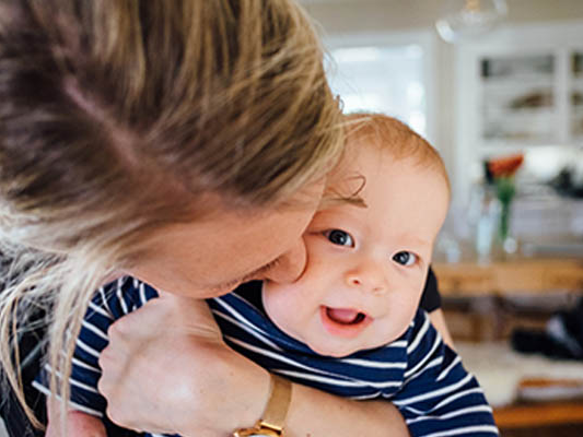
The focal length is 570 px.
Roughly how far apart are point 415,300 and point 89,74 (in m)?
0.52

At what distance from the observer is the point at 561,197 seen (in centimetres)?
544

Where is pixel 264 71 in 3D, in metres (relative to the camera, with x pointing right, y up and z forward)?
(-0.02, 0.11, 0.43)

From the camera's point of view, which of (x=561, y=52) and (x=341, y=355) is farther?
(x=561, y=52)

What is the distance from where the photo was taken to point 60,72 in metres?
0.38

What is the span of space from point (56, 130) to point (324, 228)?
397mm

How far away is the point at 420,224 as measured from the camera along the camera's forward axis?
0.76m

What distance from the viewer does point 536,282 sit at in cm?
241

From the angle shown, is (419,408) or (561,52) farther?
(561,52)

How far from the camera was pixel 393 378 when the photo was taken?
31.4 inches

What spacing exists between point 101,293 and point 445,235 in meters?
2.57

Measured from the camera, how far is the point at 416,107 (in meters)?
7.11

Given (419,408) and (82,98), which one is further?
(419,408)

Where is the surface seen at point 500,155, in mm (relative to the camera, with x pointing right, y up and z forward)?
(2066, 622, 5691)

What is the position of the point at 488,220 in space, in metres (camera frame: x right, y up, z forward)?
(0.94, -0.01, 2.75)

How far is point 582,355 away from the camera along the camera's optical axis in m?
2.25

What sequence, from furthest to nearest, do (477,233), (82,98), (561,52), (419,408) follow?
(561,52)
(477,233)
(419,408)
(82,98)

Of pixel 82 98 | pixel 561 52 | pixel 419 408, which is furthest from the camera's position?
pixel 561 52

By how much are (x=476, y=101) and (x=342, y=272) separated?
5.40 meters

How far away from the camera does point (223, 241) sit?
0.48 m

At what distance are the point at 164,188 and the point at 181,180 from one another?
14mm

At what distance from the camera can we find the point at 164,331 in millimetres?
725

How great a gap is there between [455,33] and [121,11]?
346cm
